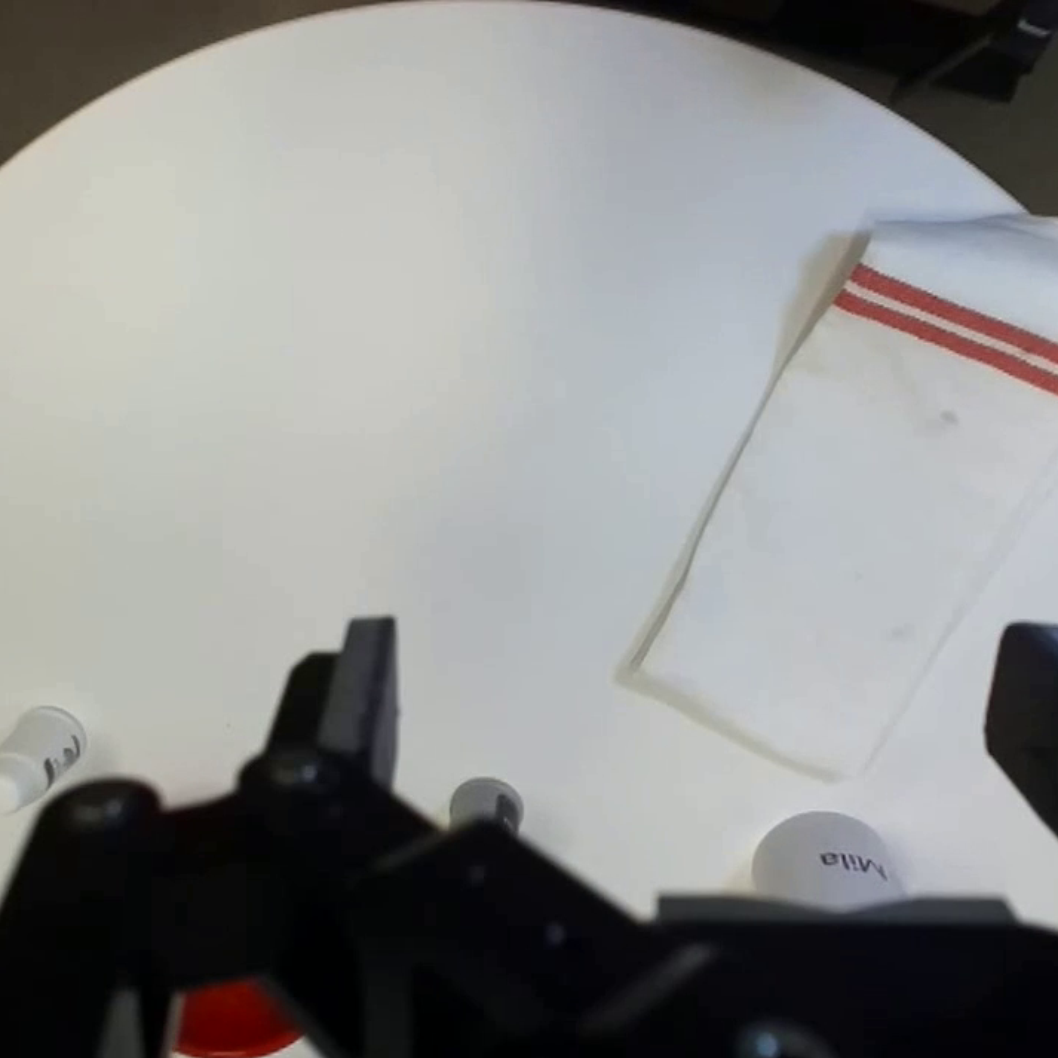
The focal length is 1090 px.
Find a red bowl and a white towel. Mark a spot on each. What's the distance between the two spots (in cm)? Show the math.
Red bowl: at (236, 1029), depth ≈ 72.1 cm
White towel: at (981, 346), depth ≈ 54.0 cm
Offset across the image ≈ 58.8 cm
Depth offset = 72.1 - 54.0 = 18.1 cm
Distance = √(offset across the image² + depth offset²) = √(58.8² + 18.1²) = 61.5 cm
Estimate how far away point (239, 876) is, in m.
0.110
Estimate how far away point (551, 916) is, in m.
0.087
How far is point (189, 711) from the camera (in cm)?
69.6
